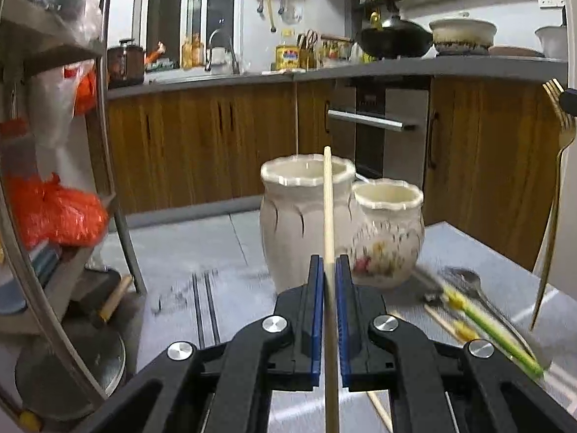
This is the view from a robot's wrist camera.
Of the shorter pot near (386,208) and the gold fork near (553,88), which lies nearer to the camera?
The gold fork
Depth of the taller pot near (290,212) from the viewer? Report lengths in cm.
24.3 centimetres
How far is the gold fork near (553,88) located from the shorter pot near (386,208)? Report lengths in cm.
19.1 centimetres
